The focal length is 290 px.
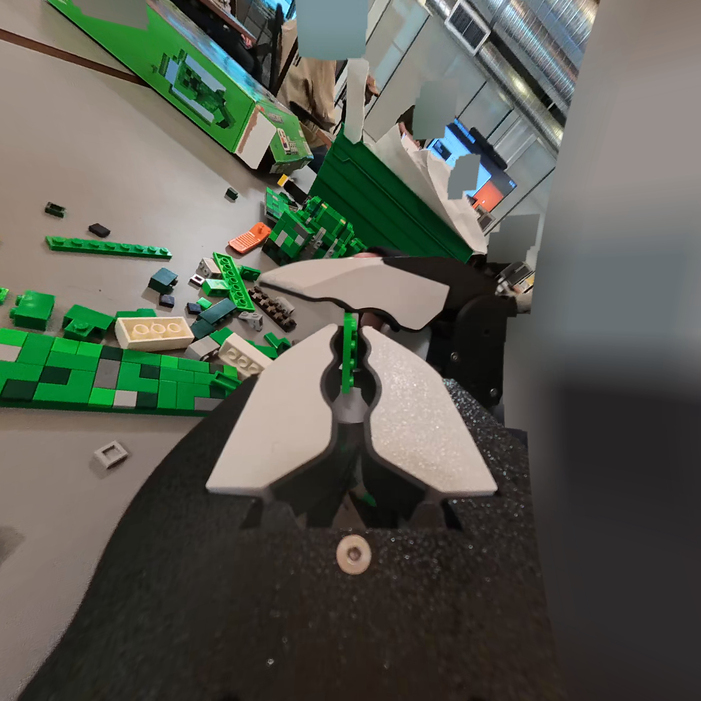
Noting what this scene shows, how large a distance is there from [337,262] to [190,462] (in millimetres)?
96

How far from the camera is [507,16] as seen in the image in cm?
356.6

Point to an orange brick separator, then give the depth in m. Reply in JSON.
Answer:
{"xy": [248, 239], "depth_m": 0.293}

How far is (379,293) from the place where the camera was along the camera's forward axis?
139mm

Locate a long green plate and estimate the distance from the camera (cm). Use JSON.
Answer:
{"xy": [106, 246], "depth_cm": 18.0}

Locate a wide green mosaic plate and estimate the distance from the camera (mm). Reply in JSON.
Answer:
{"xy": [95, 379], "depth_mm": 127}

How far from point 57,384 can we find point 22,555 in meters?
0.06

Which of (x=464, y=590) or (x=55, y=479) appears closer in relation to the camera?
(x=464, y=590)

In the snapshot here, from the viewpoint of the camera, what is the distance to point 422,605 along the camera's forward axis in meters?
0.04

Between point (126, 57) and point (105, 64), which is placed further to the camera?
point (126, 57)

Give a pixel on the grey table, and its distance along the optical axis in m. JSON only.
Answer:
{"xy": [95, 152], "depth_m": 0.237}

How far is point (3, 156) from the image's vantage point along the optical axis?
0.18 metres

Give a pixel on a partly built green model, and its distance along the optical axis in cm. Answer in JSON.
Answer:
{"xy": [311, 231], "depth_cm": 29.3}

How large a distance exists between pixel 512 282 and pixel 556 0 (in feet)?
9.36

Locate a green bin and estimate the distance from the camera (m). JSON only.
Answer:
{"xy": [379, 212], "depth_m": 0.475}

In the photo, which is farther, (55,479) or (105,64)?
(105,64)

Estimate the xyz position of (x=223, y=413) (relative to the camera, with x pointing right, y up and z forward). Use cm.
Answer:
(-3.5, -1.7, 8.2)

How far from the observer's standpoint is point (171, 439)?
0.451ft

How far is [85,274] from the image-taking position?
0.16 meters

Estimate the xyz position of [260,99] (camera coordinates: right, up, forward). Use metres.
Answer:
(-0.129, 0.361, 0.422)

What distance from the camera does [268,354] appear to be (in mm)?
204

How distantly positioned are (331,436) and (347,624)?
0.04 m

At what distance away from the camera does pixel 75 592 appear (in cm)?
9.2
